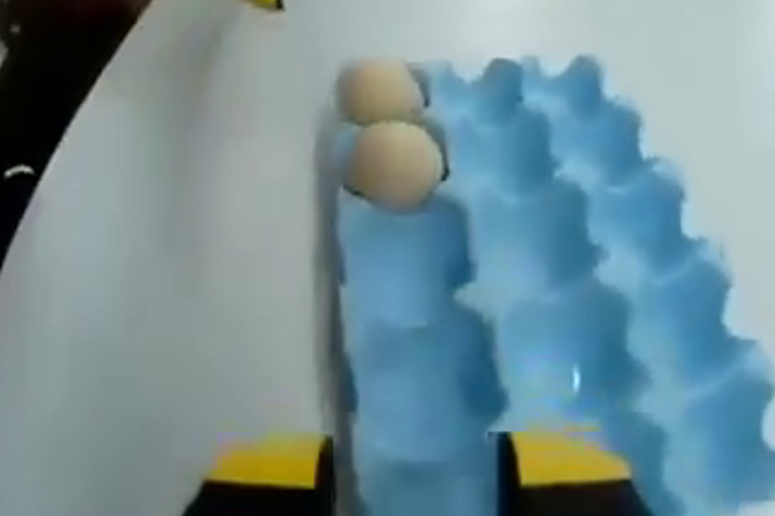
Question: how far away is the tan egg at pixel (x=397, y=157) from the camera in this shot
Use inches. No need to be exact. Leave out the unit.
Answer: 7

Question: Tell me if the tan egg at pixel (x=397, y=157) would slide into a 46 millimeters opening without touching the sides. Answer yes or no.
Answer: Yes

